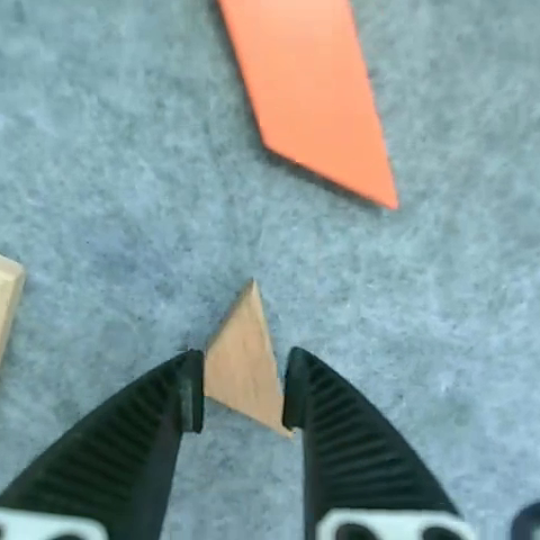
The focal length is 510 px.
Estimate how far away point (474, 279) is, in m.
0.135
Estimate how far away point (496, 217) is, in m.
0.129
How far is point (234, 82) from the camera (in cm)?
11.8
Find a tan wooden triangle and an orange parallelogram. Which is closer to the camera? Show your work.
Tan wooden triangle: at (235, 348), depth ≈ 13.0 cm
Orange parallelogram: at (297, 50), depth ≈ 10.8 cm
Comparison: 10.8 < 13.0
Answer: orange parallelogram
